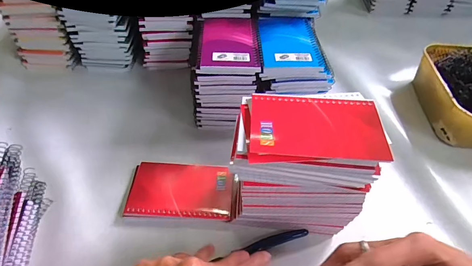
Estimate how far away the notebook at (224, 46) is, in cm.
44.8
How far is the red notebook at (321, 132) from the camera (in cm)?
30.4
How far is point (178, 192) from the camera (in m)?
0.399
